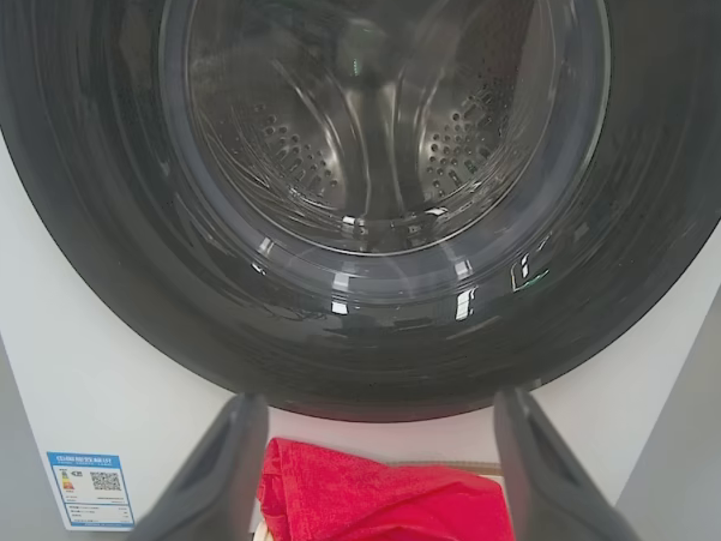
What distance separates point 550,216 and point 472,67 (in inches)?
4.87

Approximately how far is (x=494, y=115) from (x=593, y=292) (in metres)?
0.155

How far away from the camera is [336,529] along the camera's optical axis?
0.466 meters

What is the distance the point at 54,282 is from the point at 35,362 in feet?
0.283

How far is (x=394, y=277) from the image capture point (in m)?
0.486

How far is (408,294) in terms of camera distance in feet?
1.586

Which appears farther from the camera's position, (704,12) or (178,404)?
(178,404)

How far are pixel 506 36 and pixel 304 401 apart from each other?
0.317m

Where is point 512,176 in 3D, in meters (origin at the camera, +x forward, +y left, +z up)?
(0.456, -0.118, 0.071)

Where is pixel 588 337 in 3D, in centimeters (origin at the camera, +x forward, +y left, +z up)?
(45.5, -18.4, -5.4)

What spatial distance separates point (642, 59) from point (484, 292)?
0.645 feet

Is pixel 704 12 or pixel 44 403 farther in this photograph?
pixel 44 403

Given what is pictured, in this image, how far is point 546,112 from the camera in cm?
43.1

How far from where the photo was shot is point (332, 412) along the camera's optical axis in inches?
19.37

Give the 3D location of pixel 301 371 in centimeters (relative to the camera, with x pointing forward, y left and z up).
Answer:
(47.8, 4.8, -8.4)

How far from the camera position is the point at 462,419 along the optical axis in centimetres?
53.2

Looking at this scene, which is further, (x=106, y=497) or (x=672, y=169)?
(x=106, y=497)

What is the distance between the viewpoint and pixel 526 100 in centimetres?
43.4

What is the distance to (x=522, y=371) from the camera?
46.8 cm

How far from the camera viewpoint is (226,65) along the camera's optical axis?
16.38 inches

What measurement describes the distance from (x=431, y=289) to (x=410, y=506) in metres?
0.193
